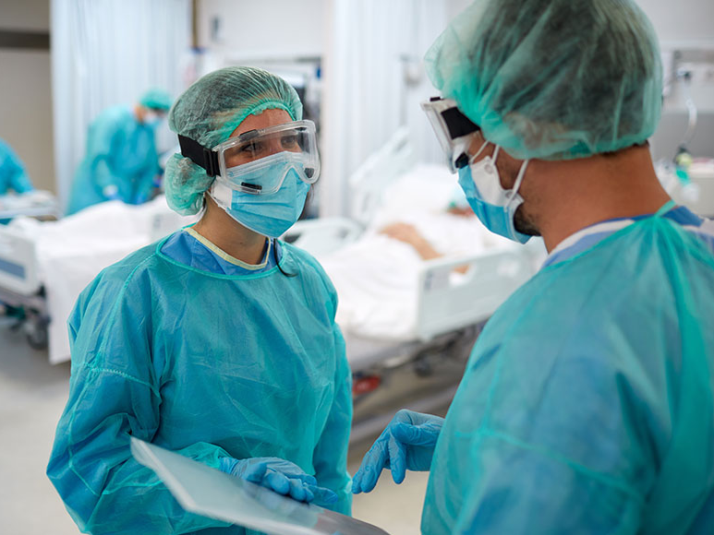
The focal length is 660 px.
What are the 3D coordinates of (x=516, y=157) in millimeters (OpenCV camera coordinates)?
(210, -145, 868)

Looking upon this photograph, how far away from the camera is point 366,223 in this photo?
473 centimetres

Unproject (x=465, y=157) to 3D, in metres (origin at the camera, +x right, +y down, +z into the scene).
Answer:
(0.16, -0.16, 0.97)

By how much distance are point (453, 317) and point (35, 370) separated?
2512mm

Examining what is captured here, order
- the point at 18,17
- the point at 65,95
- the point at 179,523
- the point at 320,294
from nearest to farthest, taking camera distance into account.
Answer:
1. the point at 179,523
2. the point at 320,294
3. the point at 65,95
4. the point at 18,17

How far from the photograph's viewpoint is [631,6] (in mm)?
843

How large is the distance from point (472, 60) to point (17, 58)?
745cm

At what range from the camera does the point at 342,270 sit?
357cm

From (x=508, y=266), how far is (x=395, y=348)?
34.4 inches

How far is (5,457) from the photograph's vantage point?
299cm

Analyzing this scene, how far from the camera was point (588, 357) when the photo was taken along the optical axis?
727 millimetres

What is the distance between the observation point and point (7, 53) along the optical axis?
6.94 meters

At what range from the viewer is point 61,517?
8.50 feet

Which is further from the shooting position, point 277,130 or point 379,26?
point 379,26

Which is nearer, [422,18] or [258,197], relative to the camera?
[258,197]

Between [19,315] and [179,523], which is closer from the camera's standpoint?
[179,523]

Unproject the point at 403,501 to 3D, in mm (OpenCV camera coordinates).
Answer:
(193, 976, 2755)

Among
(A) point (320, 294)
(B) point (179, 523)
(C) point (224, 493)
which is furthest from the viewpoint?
(A) point (320, 294)

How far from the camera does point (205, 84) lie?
130 centimetres

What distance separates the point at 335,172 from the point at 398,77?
0.92 metres

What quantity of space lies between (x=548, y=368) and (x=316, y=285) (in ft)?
2.62

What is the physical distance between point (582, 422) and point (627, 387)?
6cm

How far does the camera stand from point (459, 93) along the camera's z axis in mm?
924
